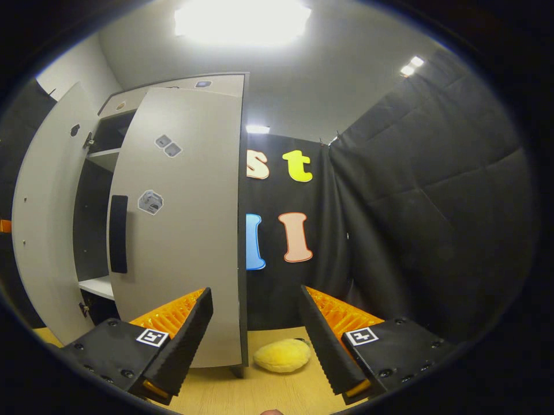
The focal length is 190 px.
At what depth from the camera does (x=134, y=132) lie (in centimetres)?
25.9

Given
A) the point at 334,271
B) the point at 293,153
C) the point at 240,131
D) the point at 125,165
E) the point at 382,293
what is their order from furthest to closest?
the point at 293,153, the point at 334,271, the point at 382,293, the point at 240,131, the point at 125,165

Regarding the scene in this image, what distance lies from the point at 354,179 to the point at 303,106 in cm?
155.5

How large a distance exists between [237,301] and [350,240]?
846 mm

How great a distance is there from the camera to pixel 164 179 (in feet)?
0.92

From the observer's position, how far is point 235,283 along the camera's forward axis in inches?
12.17

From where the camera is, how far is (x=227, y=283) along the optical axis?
30.2cm

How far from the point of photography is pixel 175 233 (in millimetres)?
276

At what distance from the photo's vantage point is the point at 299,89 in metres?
1.65

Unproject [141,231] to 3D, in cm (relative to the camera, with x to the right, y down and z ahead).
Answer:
(-23.0, 4.7, 24.9)

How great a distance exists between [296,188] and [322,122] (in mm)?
1646

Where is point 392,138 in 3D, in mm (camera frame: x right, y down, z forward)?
(577, -381, 706)

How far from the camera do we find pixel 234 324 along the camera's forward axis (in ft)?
0.96

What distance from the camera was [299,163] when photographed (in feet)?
3.78

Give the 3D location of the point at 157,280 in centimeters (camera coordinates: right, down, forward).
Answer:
(-20.5, 14.6, 24.7)

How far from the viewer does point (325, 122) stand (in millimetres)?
2135

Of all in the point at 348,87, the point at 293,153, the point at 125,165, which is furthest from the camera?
the point at 348,87

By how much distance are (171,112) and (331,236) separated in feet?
3.29

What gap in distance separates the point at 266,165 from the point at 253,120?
5.150ft

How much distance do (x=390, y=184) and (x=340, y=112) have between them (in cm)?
182.0

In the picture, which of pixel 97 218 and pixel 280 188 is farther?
pixel 280 188

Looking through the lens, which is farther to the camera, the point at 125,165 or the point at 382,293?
the point at 382,293

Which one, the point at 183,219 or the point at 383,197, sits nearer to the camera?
the point at 183,219
